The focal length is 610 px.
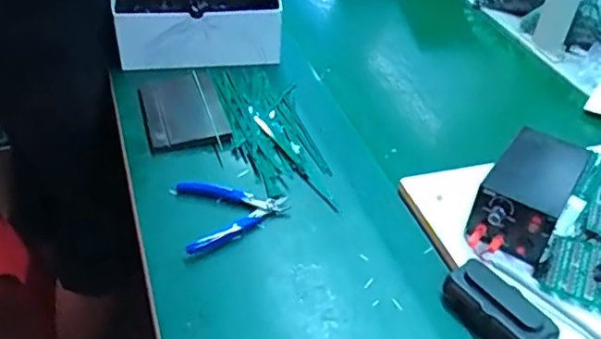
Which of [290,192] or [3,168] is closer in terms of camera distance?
[290,192]

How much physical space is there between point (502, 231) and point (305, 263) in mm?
205

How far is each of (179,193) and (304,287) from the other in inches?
7.71

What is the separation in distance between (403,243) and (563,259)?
6.41 inches

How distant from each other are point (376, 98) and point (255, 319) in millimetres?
457

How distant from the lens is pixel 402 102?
911mm

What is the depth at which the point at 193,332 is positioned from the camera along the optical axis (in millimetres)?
558

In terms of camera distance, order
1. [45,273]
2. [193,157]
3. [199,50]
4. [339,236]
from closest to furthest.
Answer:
[339,236] → [193,157] → [199,50] → [45,273]

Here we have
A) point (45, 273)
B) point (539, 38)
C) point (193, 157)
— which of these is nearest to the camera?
point (193, 157)

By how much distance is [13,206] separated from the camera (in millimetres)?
1132

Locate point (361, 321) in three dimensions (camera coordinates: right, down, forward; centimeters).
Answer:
(5.9, 14.5, 57.9)

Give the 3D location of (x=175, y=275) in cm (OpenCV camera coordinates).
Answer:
(-12.5, 10.6, 60.8)

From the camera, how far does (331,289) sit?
607 millimetres

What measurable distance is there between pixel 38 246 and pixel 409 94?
0.754 metres

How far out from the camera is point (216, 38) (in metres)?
0.907

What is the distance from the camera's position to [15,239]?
1.080 meters

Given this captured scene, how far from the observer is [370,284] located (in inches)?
24.15

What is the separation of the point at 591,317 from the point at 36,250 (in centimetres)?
96.0

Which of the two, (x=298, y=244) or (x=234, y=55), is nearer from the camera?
(x=298, y=244)

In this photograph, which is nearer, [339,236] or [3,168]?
[339,236]

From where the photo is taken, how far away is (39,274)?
1185 mm

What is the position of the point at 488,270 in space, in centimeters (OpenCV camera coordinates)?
(18.4, 9.9, 59.3)

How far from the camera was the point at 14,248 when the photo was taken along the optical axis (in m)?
1.063
